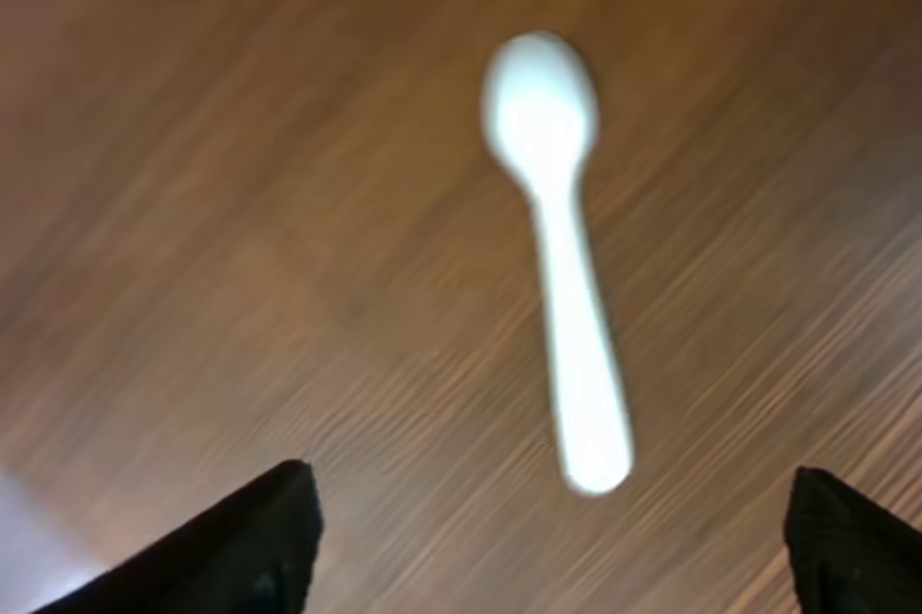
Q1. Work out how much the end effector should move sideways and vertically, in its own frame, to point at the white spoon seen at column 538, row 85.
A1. 0.5 cm left; 3.8 cm up

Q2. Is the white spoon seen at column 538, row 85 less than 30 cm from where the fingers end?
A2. yes

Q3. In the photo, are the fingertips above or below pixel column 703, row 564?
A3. above

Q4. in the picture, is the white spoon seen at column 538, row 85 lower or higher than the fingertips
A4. higher

